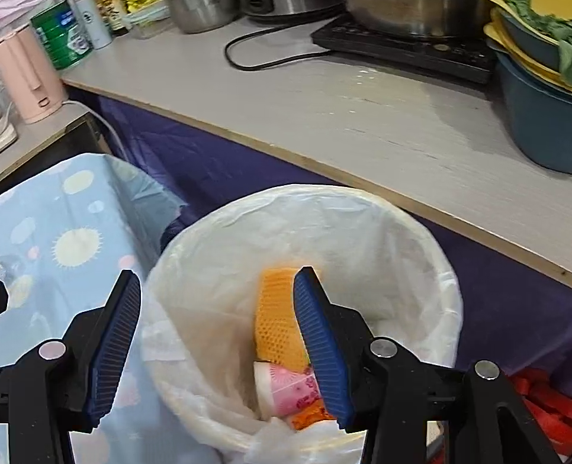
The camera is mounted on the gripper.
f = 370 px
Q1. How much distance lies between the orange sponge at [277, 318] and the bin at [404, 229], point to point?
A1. I get 0.177 m.

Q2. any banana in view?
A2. No, there's no banana in view.

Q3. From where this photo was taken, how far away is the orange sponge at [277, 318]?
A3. 0.409 m, roughly.

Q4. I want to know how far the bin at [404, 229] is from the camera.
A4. The camera is 0.312 m from the bin at [404, 229].

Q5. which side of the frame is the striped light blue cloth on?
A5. It's on the left, but it has polka dots rather than stripes.

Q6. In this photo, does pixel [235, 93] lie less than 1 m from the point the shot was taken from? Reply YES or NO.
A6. YES.

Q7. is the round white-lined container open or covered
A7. Open, no lid on

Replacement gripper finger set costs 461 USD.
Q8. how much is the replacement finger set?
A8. 461 USD

